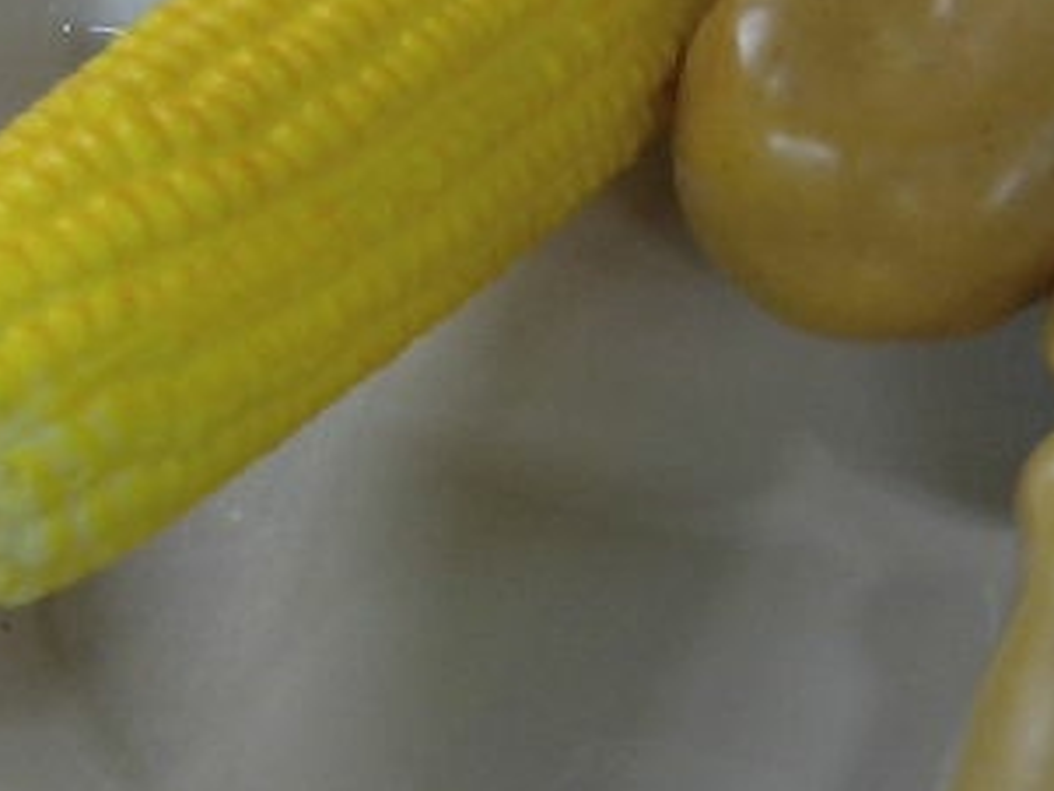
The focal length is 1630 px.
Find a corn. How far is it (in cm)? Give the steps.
Position in the image: (400, 82)
Edges: (47, 96), (304, 419)
Apparent span = sqrt((304 - 47)^2 + (419 - 96)^2) = 413 px
True span ≈ 4.5 cm
Depth = focal length * true span / apparent span = 1630 * 4.5 / 413 = 17.8 cm
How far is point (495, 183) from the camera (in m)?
0.191
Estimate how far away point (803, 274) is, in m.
0.191
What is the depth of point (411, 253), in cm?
18.5
